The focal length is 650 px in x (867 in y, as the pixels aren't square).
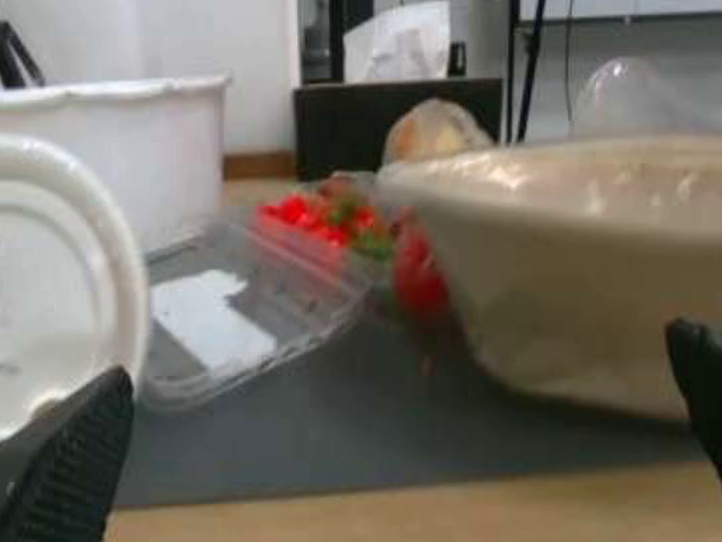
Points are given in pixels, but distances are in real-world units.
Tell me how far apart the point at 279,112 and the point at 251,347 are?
1.585ft

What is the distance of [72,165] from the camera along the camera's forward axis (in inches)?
8.18

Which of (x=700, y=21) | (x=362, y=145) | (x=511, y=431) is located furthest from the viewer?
(x=700, y=21)

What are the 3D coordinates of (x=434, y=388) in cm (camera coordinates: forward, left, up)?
(26.2, -3.0, -3.6)

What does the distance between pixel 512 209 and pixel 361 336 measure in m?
0.122

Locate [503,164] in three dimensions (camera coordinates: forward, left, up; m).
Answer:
(0.316, -0.069, 0.038)

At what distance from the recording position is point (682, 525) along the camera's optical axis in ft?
0.614

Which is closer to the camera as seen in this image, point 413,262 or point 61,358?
point 61,358

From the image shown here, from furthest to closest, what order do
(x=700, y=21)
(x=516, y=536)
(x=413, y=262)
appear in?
(x=700, y=21) → (x=413, y=262) → (x=516, y=536)

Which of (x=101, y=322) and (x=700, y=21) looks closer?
(x=101, y=322)

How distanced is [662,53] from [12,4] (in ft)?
9.069

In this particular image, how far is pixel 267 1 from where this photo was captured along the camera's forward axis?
723mm

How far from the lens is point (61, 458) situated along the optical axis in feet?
0.289

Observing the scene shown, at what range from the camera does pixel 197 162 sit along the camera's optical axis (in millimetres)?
447

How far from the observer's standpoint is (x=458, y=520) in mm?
192

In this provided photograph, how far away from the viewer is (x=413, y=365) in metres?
0.283

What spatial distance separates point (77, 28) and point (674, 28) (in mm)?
2748

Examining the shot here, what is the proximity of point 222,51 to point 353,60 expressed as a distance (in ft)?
0.486

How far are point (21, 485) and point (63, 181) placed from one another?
0.141 metres

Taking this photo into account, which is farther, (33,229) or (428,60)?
(428,60)

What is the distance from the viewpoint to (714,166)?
0.287 m

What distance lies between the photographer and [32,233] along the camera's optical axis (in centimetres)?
19.5

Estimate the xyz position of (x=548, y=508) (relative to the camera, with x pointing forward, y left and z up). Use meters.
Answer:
(0.198, -0.058, -0.055)
